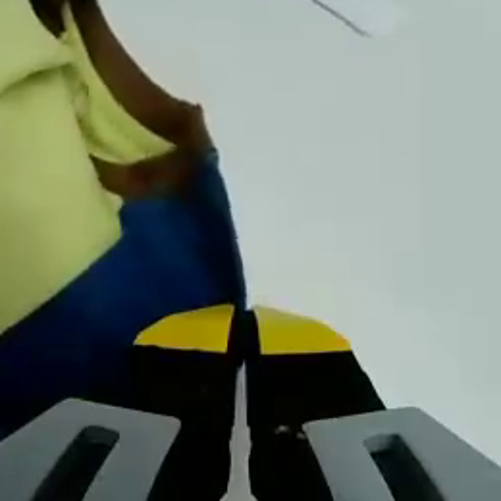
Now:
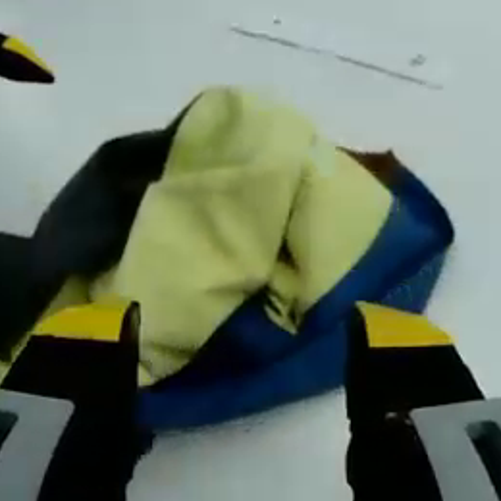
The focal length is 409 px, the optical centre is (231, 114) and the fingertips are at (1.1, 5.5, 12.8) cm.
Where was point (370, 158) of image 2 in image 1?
[174, 115]
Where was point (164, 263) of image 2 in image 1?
out of view
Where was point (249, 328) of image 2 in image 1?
out of view
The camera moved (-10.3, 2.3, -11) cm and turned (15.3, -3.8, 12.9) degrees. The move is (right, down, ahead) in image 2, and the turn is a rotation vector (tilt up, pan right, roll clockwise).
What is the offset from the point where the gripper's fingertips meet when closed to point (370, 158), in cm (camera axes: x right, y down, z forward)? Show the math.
In image 1: (174, 115)
Lens distortion: small
Corrected for the turn = (174, 115) rotated by (-15.3, 3.8, -12.9) degrees = (214, 236)
Disparity in x = 214 − 370 = -156 px
Pixels from centre = 214 − 231 = -17 px
Depth = (focal length × move right − pixels from centre × move ahead) / disparity = (409 × (-10.3) − (-17) × (-11)) / (-156) = (-4212.7 − 187) / (-156) = -4399.7 / (-156) = 28.2 cm
Right of the camera ≈ 10.1 cm
Down from the camera ≈ 3.2 cm
Offset = (right, down, depth) − fingertips = (10.1, 3.2, 28.2) − (1.1, 5.5, 12.8) = (9.0, -2.3, 15.4) cm
Would the fingertips close on that exact spot? no
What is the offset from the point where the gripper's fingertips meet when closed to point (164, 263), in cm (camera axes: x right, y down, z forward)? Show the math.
In image 1: out of view, so can't triangulate
Depth ≈ 19.9 cm
Right of the camera ≈ -3.4 cm
Down from the camera ≈ 7.6 cm
Offset = (right, down, depth) − fingertips = (-3.4, 7.6, 19.9) − (1.1, 5.5, 12.8) = (-4.5, 2.1, 7.1) cm
Would the fingertips close on that exact spot? no
